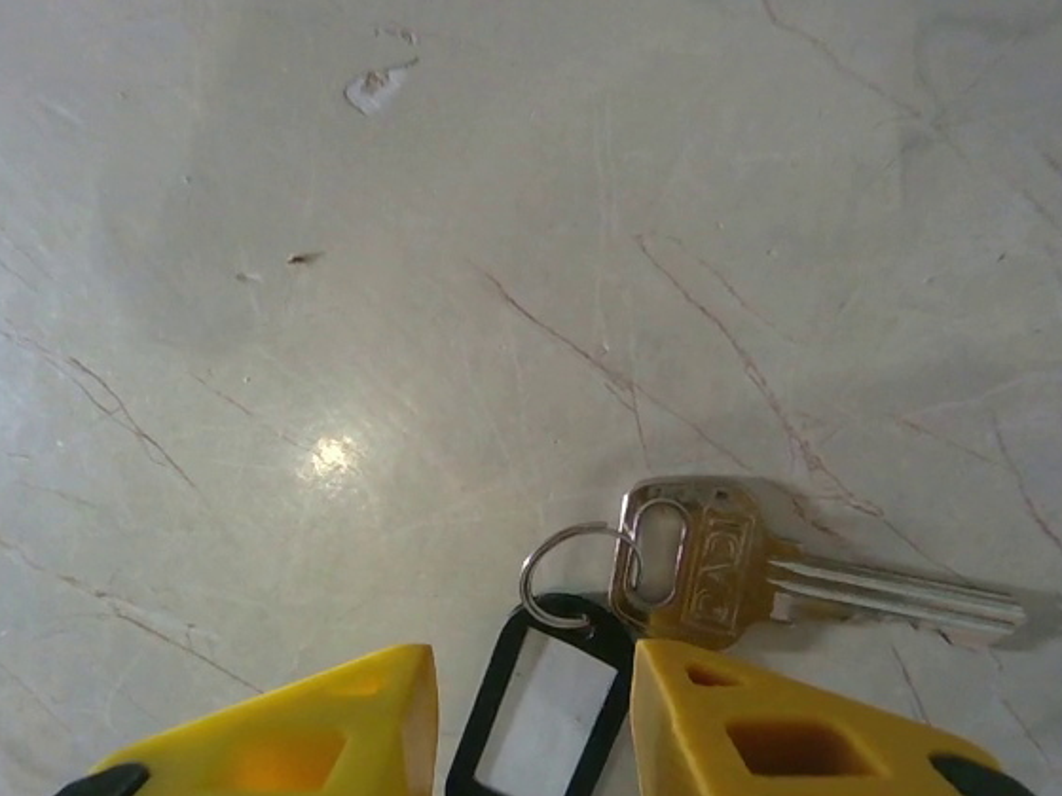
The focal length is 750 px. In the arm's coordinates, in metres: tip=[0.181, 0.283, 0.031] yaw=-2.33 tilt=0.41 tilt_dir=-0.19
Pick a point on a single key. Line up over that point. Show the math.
Single key: pixel (814, 590)
Going straight down, the gripper lands at: (561, 621)
Error right in the picture ≈ 0.036 m
Error up in the picture ≈ 0.008 m
Picture right, in the arm's axes = (cos(yaw), sin(yaw)) = (cos(-2.33), sin(-2.33)) = (-0.688, -0.725)
Picture up, in the arm's axes = (-sin(yaw), cos(yaw)) = (0.725, -0.688)
Move = error right × picture right + error up × picture up = 0.036 × (-0.688, -0.725) + 0.008 × (0.725, -0.688) = (-0.019, -0.032) m
Target = tip + move = (0.181, 0.283) + (-0.019, -0.032) = (0.162, 0.251) m
Length of the move = √((-0.019)² + (-0.032)²) = 0.037 m
Lined up to begin with (within 0.02 m)? 0.037 ≥ 0.02, so no
